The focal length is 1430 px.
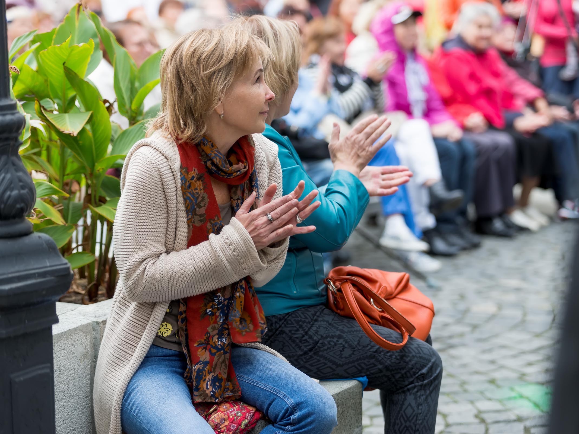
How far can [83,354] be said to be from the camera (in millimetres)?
4559

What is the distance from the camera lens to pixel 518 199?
1544 cm

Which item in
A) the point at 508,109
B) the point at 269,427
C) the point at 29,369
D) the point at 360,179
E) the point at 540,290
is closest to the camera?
the point at 29,369

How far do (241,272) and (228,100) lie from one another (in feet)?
1.76

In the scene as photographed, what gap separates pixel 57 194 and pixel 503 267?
6734mm

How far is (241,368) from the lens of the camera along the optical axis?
4290mm

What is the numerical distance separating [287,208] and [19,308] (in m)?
0.97

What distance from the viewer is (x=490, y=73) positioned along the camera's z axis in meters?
14.4

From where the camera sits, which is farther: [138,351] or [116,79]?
[116,79]

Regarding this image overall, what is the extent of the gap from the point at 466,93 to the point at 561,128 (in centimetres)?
169

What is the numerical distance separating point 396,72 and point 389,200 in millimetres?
1718

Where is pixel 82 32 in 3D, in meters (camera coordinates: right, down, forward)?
(-0.85, -0.76, 5.87)

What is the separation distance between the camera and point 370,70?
38.6ft

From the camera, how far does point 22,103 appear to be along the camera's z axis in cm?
562

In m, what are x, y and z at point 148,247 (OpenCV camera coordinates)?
(-0.39, 0.09, 3.99)

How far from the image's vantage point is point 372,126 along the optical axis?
16.9 feet

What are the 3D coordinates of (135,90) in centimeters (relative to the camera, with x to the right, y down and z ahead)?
(-63, -52, 586)

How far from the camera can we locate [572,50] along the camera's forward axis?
1665 centimetres

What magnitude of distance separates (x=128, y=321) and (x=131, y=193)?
1.28 feet

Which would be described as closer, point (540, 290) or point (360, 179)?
point (360, 179)

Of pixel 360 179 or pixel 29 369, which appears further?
pixel 360 179

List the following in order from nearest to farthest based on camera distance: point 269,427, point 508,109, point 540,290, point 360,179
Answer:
point 269,427 < point 360,179 < point 540,290 < point 508,109

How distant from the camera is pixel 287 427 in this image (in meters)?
4.02
